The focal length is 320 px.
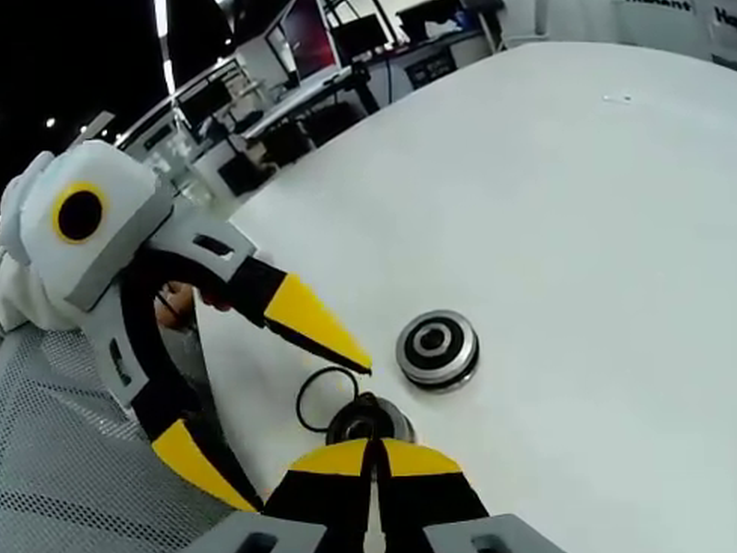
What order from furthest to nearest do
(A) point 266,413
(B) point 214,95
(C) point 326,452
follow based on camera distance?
(B) point 214,95 → (A) point 266,413 → (C) point 326,452

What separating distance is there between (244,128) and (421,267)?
70.5 centimetres

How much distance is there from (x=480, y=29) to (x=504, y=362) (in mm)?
2494

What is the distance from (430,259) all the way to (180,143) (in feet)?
15.663

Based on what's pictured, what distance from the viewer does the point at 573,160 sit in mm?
237

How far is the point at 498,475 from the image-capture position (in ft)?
0.364

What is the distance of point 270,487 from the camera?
150 mm

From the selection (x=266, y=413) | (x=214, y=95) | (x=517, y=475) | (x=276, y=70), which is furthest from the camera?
(x=276, y=70)

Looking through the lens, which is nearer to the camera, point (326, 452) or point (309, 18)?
point (326, 452)

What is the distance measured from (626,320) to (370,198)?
272 mm

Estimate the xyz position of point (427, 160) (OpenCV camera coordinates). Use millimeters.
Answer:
(67, -134, 347)

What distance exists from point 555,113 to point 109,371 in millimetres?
481

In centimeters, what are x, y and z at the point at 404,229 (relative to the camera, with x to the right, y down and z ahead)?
(3.1, -4.0, 26.8)

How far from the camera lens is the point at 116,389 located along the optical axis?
0.345 feet

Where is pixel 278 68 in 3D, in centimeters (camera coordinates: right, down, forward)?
(-129.9, -295.8, 370.5)

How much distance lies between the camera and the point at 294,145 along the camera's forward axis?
287.8 centimetres

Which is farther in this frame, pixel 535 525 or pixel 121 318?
pixel 121 318

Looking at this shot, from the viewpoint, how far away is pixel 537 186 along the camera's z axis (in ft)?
0.764

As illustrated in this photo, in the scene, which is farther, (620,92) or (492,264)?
(620,92)

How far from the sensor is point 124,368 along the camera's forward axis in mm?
110

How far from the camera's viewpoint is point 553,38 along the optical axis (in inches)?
51.73

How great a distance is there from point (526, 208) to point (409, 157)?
19.5 centimetres

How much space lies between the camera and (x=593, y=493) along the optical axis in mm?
84
